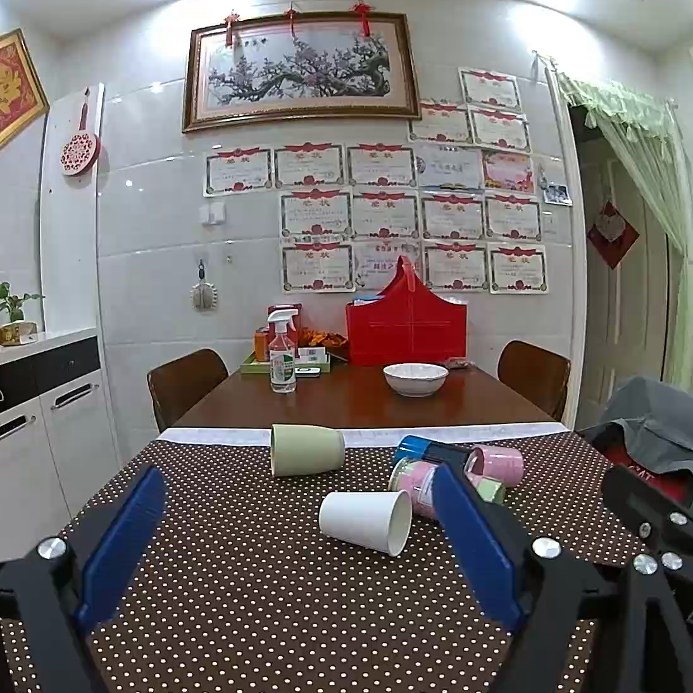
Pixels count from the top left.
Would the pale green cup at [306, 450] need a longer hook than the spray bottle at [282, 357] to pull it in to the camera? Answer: No.
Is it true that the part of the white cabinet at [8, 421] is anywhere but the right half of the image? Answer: Yes.
